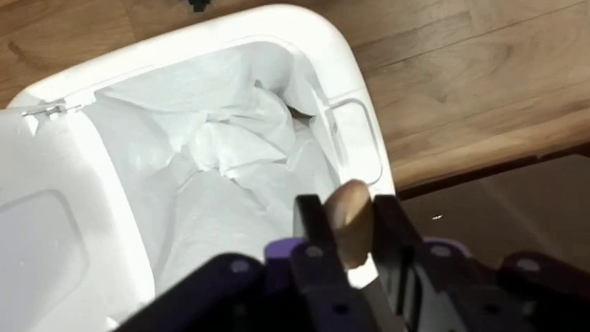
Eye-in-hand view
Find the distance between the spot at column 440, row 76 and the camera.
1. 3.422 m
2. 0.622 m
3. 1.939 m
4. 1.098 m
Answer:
4
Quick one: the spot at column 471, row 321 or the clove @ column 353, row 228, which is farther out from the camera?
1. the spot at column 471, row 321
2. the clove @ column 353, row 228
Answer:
2
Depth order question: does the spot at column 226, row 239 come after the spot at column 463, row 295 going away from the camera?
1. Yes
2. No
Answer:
1
